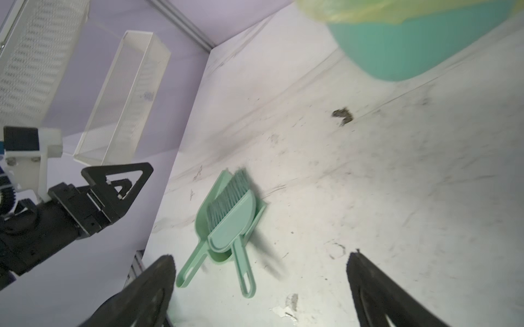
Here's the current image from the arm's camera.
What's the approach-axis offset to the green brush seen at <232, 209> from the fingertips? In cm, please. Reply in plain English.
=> 20.6 centimetres along the approach axis.
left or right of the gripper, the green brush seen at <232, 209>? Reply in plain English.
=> Left, that's it.
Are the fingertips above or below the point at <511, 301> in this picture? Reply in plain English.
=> In the picture, the fingertips are above the point at <511, 301>.
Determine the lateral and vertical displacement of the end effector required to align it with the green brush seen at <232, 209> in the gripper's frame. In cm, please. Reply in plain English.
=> Go 4.6 centimetres left and 14.7 centimetres down.
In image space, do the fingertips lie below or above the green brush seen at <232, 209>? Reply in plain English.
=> The fingertips appear below the green brush seen at <232, 209> in the 2D image.
